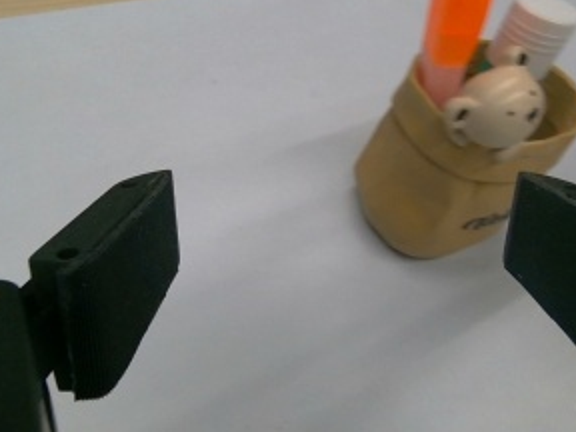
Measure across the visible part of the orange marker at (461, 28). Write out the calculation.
Actual span ≈ 1.8 cm
Opposite edges: (429, 22), (480, 32)
Apparent span = √((480 - 429)² + (32 - 22)²) = 52 px
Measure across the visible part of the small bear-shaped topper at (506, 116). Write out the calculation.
Actual span ≈ 2.7 cm
Opposite edges: (470, 80), (527, 137)
Apparent span = √((527 - 470)² + (137 - 80)²) = 81 px
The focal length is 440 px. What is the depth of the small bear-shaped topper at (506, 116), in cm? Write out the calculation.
Distance = focal length × actual span / apparent span = 440 × 2.7 / 81 = 14.7 cm
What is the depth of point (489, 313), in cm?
19.9
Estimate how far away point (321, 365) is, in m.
0.175
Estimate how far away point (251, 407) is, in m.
0.163
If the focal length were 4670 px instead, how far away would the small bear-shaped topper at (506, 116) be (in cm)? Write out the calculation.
Distance = focal length × actual span / apparent span = 4670 × 2.7 / 81 = 155.7 cm
